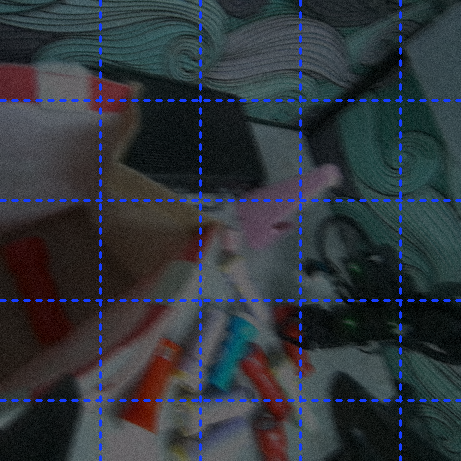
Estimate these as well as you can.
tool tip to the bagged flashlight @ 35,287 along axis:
7.4 in
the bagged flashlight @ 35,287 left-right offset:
Left by 8.0 in
